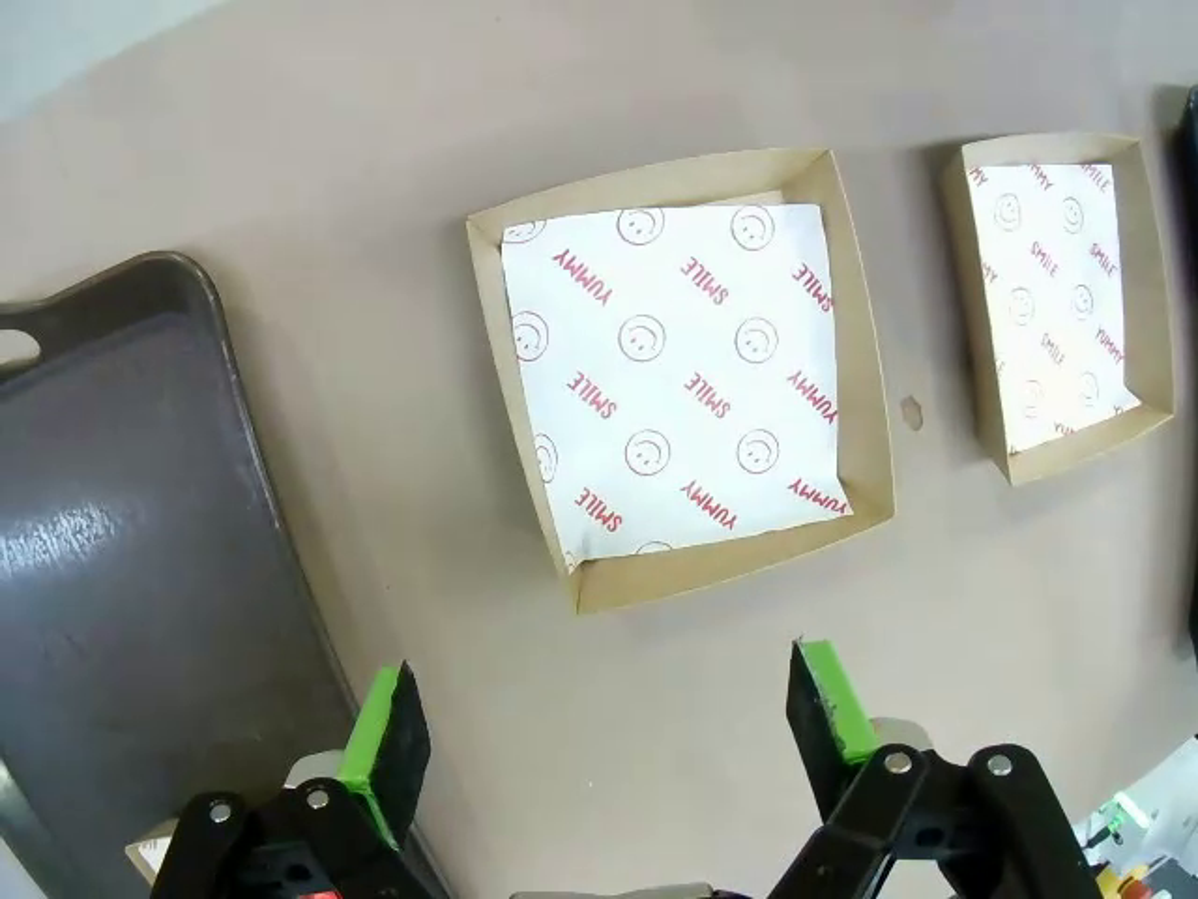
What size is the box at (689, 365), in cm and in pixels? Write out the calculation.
Real size: about 15.1 cm
Endpoints: (644, 168), (738, 575)
Apparent size = sqrt((738 - 644)^2 + (575 - 168)^2) = 418 px
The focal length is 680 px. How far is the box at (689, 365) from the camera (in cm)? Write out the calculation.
Depth = focal length * real size / apparent size = 680 * 15.1 / 418 = 24.6 cm
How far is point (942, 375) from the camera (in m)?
0.268
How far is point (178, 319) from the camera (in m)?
0.224
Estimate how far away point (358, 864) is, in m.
0.075
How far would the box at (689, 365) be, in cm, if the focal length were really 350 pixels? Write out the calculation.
Depth = focal length * real size / apparent size = 350 * 15.1 / 418 = 12.6 cm
